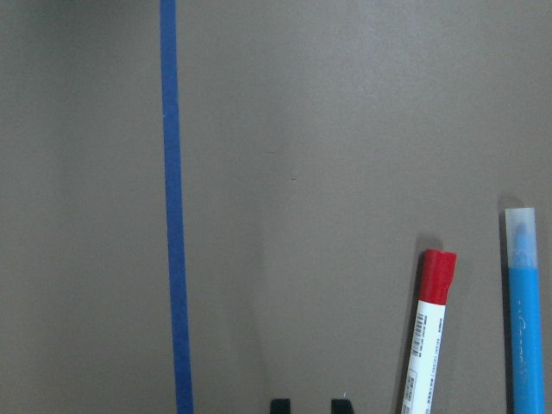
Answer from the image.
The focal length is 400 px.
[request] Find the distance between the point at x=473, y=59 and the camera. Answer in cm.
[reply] 24.6
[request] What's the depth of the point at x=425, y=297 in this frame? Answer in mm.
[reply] 229
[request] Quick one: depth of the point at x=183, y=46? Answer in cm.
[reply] 24.9
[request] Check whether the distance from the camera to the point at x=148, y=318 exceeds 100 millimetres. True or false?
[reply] true
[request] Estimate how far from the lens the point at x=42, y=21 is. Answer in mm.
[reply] 251
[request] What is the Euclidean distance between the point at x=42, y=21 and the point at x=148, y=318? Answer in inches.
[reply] 7.8
